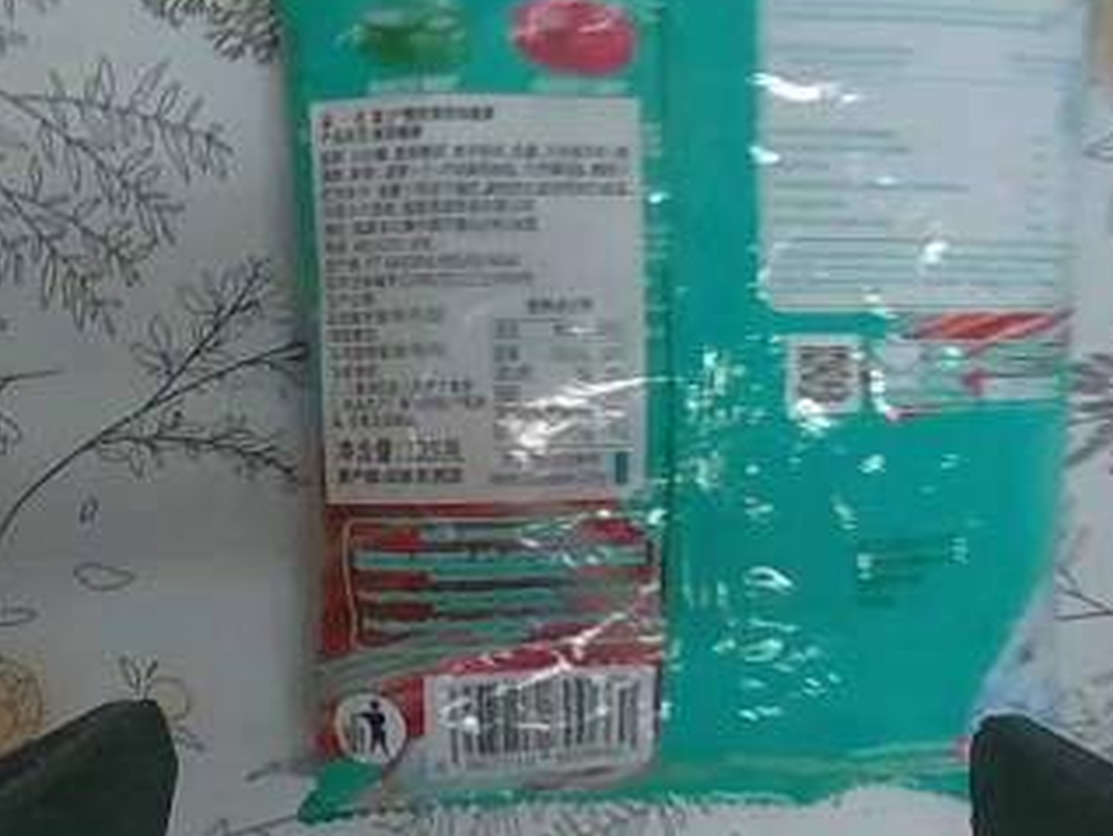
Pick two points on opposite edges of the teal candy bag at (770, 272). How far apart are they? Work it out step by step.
Real size ≈ 12.2 cm
Opposite edges: (306, 272), (1069, 272)
Size in the image = 1069 - 306 = 763 px
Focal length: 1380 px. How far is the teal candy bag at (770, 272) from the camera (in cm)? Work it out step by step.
Distance = focal length * real size / size in the image = 1380 * 12.2 / 763 = 22.1 cm
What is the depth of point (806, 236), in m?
0.210
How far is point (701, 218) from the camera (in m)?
0.207
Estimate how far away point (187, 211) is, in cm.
21.9
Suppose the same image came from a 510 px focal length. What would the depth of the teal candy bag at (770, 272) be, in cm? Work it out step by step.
Distance = focal length * real size / size in the image = 510 * 12.2 / 763 = 8.2 cm
